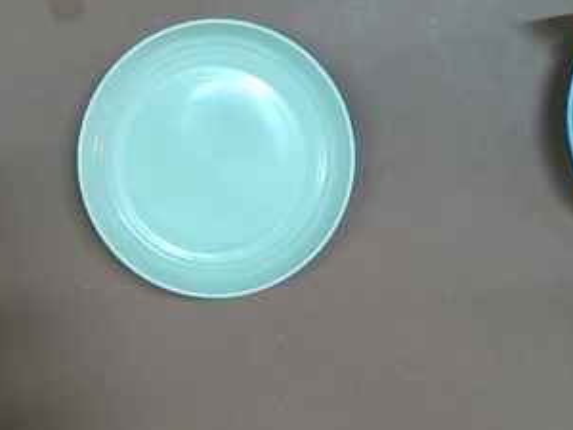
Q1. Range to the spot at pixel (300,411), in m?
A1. I'd say 0.583 m.

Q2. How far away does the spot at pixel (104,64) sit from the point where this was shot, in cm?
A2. Maybe 53.4 cm.

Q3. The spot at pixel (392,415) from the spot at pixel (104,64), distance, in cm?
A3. About 35.0 cm.

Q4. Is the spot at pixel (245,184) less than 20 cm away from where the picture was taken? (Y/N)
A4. N

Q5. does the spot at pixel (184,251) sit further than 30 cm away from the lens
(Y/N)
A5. Y

